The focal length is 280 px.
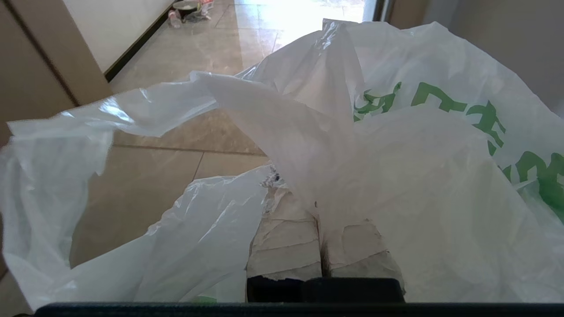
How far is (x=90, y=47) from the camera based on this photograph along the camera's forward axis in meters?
1.277

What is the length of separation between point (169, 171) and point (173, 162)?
46mm

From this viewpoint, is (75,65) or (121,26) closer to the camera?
(75,65)

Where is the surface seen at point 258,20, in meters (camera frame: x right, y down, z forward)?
(-0.167, -0.920, 1.884)

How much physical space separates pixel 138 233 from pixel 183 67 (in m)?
0.949

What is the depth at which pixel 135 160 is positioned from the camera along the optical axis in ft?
3.388

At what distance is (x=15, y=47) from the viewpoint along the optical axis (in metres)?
0.760

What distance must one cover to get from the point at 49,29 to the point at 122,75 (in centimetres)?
56.4

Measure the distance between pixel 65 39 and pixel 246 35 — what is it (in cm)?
99.8

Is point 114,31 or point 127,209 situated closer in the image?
point 127,209

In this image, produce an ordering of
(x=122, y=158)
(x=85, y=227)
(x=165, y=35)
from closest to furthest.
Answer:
(x=85, y=227) → (x=122, y=158) → (x=165, y=35)

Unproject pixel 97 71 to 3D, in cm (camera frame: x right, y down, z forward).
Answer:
(-73.1, -34.0, 110.9)

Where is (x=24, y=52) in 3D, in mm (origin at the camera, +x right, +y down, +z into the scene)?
(-717, -293, 783)

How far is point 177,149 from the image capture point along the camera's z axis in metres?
1.065

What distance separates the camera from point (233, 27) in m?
1.802

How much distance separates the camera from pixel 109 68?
1.400m

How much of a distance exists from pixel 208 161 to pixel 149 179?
0.204 m

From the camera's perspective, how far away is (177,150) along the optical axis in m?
1.065

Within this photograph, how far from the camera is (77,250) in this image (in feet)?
2.602

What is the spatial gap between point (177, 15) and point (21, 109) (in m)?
1.339

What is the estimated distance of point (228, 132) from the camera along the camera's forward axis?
1128 millimetres

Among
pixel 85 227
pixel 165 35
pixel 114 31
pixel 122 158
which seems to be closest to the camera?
pixel 85 227
